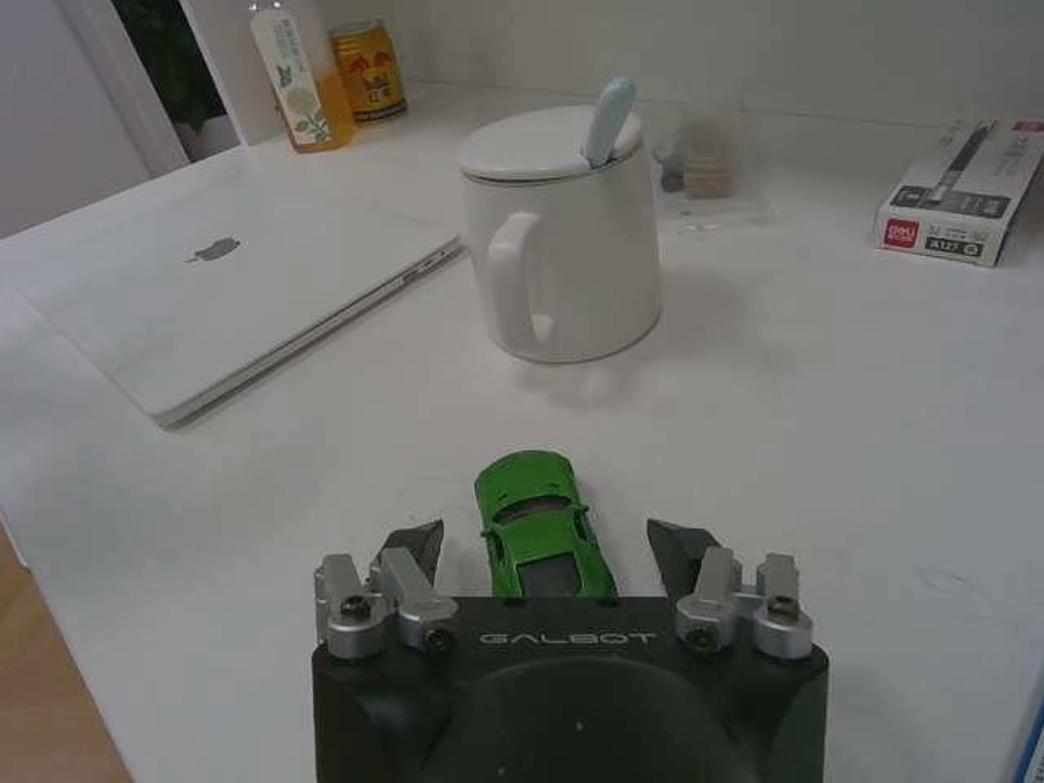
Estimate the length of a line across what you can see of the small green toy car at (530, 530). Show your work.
True size ≈ 3.6 cm
Edge pixels: (486, 540), (589, 519)
Size in pixels = √((589 - 486)² + (540 - 519)²) = 105 px
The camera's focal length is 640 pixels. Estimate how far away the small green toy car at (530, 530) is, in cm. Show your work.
Depth = focal length × true size / size in pixels = 640 × 3.6 / 105 = 21.9 cm
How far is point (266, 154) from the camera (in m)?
0.667
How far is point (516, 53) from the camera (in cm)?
67.3
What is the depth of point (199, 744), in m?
0.194
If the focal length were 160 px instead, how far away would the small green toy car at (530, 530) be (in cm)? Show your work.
Depth = focal length × true size / size in pixels = 160 × 3.6 / 105 = 5.5 cm
